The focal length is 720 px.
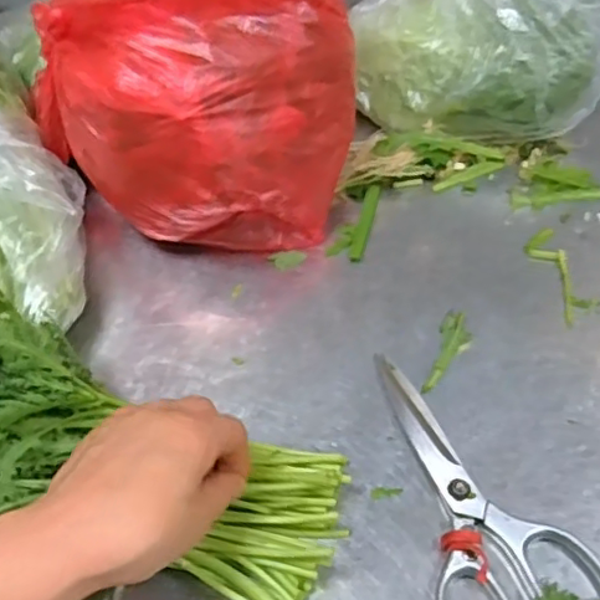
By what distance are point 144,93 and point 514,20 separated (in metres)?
0.25

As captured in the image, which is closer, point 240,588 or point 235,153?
point 240,588

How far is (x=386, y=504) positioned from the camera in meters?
0.41

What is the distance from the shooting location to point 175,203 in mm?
460

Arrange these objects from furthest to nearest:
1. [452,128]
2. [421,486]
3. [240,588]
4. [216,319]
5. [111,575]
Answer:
[452,128]
[216,319]
[421,486]
[240,588]
[111,575]

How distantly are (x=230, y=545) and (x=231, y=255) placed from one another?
0.713 feet

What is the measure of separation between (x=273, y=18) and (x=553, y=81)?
7.48 inches

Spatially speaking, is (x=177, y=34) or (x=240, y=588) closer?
(x=240, y=588)

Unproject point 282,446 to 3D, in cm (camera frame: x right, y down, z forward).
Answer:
(-1.1, 9.0, 43.2)

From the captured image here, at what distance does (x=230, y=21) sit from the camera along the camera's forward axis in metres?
0.43

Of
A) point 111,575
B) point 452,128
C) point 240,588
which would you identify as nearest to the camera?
point 111,575

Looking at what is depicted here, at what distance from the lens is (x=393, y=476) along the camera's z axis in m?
0.42

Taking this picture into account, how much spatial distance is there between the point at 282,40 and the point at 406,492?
0.28 m

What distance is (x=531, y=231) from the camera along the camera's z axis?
50.9 centimetres

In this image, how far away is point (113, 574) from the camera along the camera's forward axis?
29.6 centimetres

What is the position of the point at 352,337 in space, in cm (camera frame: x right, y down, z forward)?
(3.4, 2.5, 46.9)

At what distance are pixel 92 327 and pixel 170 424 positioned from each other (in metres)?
0.18

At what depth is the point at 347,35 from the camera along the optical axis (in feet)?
1.55

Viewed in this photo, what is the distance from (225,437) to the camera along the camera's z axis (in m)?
0.35

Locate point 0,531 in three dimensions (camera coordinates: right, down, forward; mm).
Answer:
(-127, 98, 297)

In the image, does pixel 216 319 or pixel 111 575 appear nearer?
pixel 111 575

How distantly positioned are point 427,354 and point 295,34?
0.688 feet

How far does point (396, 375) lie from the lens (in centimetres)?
45.3
